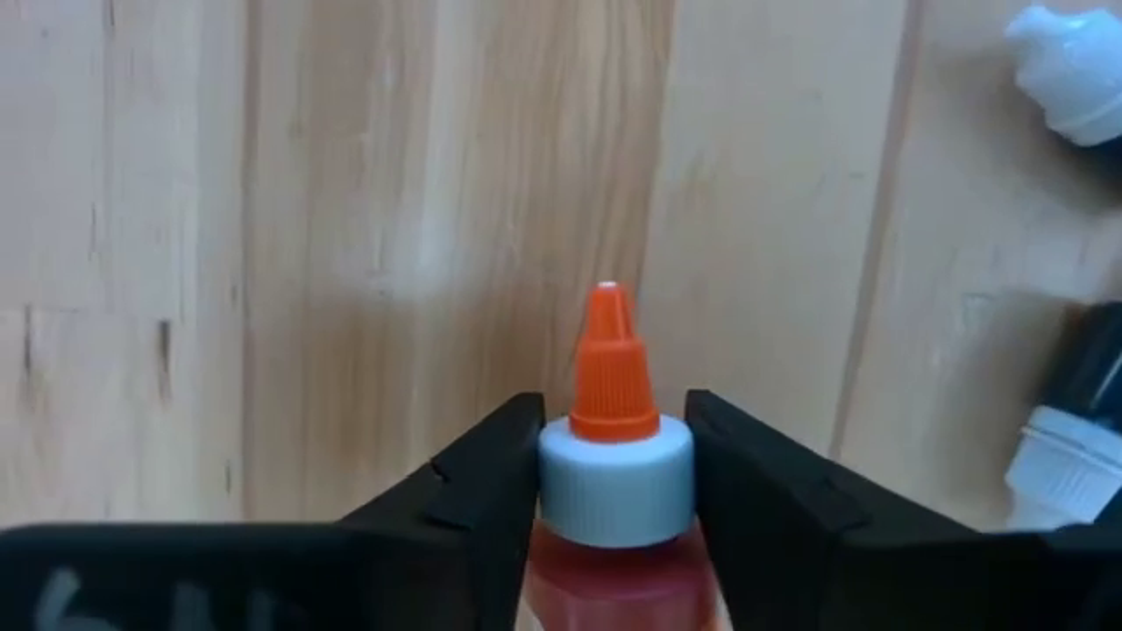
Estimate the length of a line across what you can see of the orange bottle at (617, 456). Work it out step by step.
Physical span: about 2.4 cm
Edges: (540, 456), (691, 456)
Span in pixels = 691 - 540 = 151 px
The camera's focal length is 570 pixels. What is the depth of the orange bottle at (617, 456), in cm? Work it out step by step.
Distance = focal length * physical span / span in pixels = 570 * 2.4 / 151 = 9.1 cm
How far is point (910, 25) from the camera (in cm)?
10.4
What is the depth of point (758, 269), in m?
0.11
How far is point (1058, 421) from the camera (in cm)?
10.4
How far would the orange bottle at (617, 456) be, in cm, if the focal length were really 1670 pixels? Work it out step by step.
Distance = focal length * physical span / span in pixels = 1670 * 2.4 / 151 = 26.5 cm
